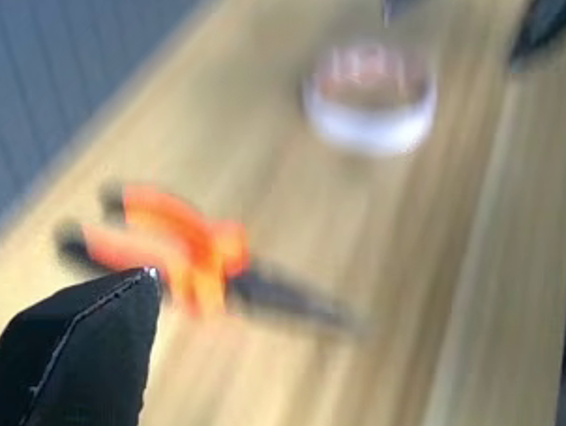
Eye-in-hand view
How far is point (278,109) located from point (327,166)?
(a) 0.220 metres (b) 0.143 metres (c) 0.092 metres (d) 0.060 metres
(d) 0.060 metres

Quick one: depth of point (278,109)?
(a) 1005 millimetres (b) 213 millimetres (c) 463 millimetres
(c) 463 millimetres

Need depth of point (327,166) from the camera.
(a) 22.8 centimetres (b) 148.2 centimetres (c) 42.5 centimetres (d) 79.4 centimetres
(c) 42.5 centimetres

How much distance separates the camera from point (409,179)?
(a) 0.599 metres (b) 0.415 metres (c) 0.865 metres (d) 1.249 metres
(b) 0.415 metres

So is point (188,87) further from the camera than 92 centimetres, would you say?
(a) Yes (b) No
(b) No

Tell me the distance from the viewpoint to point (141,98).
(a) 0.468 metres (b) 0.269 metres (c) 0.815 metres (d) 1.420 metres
(a) 0.468 metres

